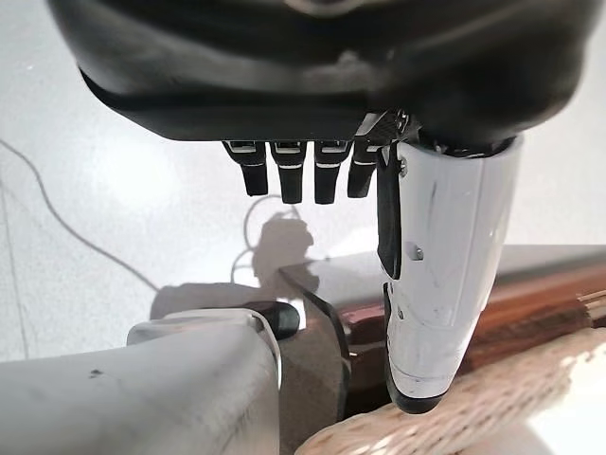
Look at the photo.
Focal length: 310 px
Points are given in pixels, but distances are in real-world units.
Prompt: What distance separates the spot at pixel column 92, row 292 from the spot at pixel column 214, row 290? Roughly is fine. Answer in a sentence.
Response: Measured point to point, the spot at pixel column 92, row 292 and the spot at pixel column 214, row 290 are 8 inches apart.

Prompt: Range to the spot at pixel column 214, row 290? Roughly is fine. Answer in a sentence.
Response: The camera is separated from the spot at pixel column 214, row 290 by 21 inches.

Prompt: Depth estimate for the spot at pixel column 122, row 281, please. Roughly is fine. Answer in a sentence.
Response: Seen from the camera, the spot at pixel column 122, row 281 lies at a depth of 20 inches.

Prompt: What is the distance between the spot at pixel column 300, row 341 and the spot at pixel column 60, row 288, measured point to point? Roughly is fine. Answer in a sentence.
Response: The real-world distance between the spot at pixel column 300, row 341 and the spot at pixel column 60, row 288 is approximately 16 inches.

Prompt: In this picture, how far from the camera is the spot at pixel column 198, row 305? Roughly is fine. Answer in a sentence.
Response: The depth at the spot at pixel column 198, row 305 is 20 inches.

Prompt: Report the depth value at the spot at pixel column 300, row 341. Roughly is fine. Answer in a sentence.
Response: From where the picture was taken, the spot at pixel column 300, row 341 is about 21 inches away.

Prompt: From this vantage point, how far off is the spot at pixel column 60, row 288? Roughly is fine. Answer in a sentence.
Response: The range from the camera to the spot at pixel column 60, row 288 is 19 inches.

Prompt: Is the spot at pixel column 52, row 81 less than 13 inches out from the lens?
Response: Nope

